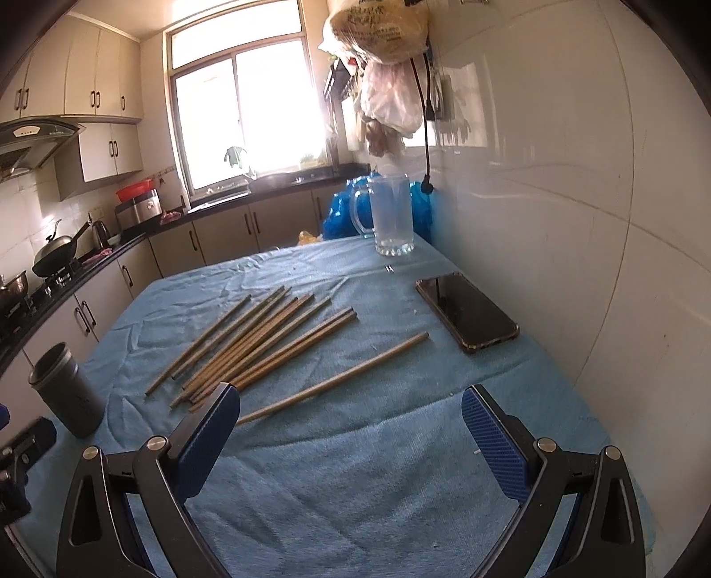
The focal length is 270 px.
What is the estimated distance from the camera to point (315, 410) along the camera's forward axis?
23.5cm

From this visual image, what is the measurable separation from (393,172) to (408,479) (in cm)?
108.3

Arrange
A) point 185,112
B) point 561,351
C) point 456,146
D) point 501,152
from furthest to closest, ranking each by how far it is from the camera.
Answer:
point 185,112
point 456,146
point 501,152
point 561,351

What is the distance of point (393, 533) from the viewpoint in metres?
0.131

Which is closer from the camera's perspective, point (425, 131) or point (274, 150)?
point (425, 131)

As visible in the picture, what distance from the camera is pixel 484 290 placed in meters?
0.560

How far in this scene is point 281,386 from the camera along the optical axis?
0.870 feet

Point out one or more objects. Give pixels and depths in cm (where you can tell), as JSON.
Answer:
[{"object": "chopsticks", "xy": [257, 342], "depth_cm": 32.8}, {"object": "glass mug", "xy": [391, 218]}, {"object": "black phone", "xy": [467, 311], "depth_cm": 32.0}, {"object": "single chopstick", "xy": [337, 378], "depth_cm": 25.9}, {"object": "holder", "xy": [66, 391]}]

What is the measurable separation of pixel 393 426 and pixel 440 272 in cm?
29.6

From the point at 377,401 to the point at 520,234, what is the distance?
0.375 m

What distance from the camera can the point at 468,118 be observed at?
1.378 feet

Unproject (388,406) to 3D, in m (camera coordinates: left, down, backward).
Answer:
(-0.033, 0.088, -0.230)

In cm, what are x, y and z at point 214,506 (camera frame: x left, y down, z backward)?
(10.6, 15.5, -15.0)

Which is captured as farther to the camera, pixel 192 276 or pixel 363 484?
pixel 192 276

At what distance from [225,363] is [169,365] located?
0.320ft

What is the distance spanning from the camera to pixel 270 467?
18.5 centimetres

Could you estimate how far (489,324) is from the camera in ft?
0.959

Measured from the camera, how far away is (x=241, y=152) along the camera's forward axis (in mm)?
1552
